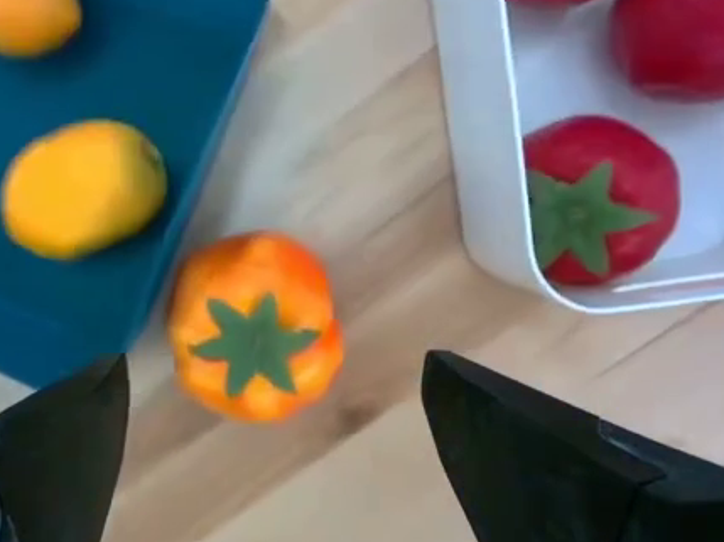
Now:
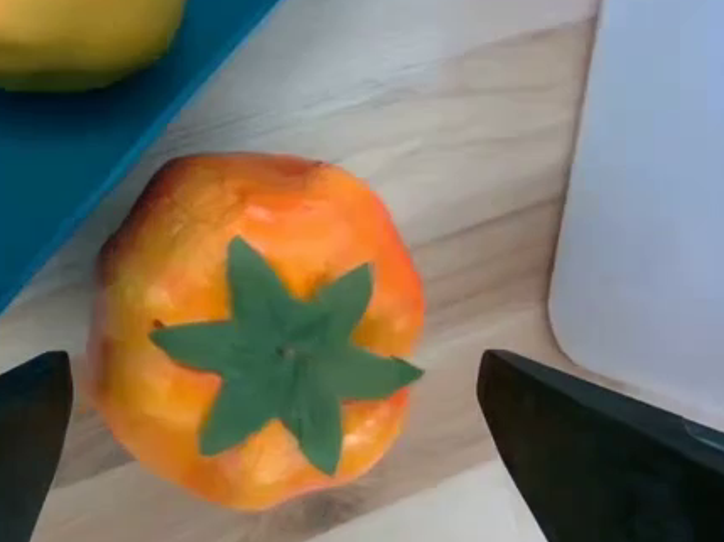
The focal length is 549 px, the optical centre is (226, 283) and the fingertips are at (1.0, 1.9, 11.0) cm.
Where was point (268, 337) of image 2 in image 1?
[242, 338]
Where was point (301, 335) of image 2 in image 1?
[257, 332]
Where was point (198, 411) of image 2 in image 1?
[221, 379]
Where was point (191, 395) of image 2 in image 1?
[216, 373]
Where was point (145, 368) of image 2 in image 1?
[193, 366]
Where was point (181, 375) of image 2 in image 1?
[209, 365]
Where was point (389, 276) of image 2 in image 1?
[292, 289]
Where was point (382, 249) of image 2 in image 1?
[286, 275]
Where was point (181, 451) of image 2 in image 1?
[222, 399]
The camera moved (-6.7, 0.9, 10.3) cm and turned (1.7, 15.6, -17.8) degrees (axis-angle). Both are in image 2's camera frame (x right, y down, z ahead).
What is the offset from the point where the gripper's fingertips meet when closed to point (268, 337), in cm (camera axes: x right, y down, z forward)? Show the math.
In image 1: (242, 338)
Lens distortion: small
Without the rotation = (242, 338) rotated by (-1.7, -15.6, 17.8) degrees = (71, 335)
Shift in x = 71 - 268 = -197 px
Pixels from centre = 71 - 226 = -155 px
Depth = (focal length * move right - pixels from centre * move ahead) / shift = (549 * (-6.7) - (-155) * 10.3) / (-197) = (-3678.3 - (-1596.5)) / (-197) = -2081.8 / (-197) = 10.6 cm
Right of the camera = (x - centre x) * depth / focal length = (268 - 226) * 10.6 / 549 = 0.8 cm
Down from the camera = (y - centre y) * depth / focal length = (337 - 283) * 10.6 / 549 = 1.0 cm
From the fingertips = (right, down, depth) - fingertips = (0.8, 1.0, 10.6) - (1.0, 1.9, 11.0) = (-0.2, -0.9, -0.4) cm
Would closing now pinch that exact spot? yes
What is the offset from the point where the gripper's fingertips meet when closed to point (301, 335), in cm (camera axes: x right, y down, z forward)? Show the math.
In image 1: (257, 332)
Lens distortion: small
Without the rotation = (257, 332) rotated by (-1.7, -15.6, 17.8) degrees = (88, 334)
Shift in x = 88 - 301 = -213 px
Pixels from centre = 88 - 226 = -138 px
Depth = (focal length * move right - pixels from centre * move ahead) / shift = (549 * (-6.7) - (-138) * 10.3) / (-213) = (-3678.3 - (-1421.4)) / (-213) = -2256.9 / (-213) = 10.6 cm
Right of the camera = (x - centre x) * depth / focal length = (301 - 226) * 10.6 / 549 = 1.4 cm
Down from the camera = (y - centre y) * depth / focal length = (335 - 283) * 10.6 / 549 = 1.0 cm
From the fingertips = (right, down, depth) - fingertips = (1.4, 1.0, 10.6) - (1.0, 1.9, 11.0) = (0.4, -0.9, -0.4) cm
Would closing now pinch that exact spot? yes
